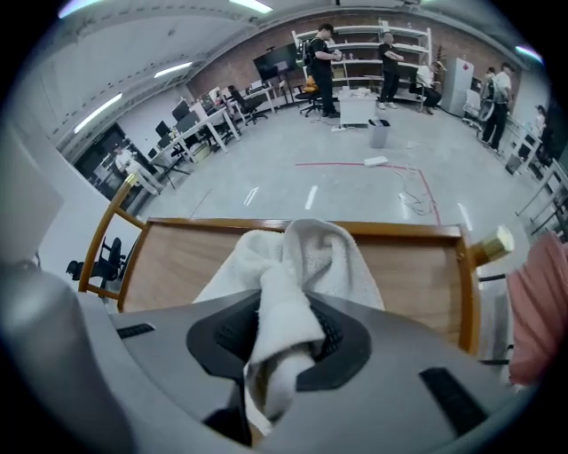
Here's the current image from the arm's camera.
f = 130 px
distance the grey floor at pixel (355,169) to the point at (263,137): 1.9m
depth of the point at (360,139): 1.3m
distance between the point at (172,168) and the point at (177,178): 0.7m
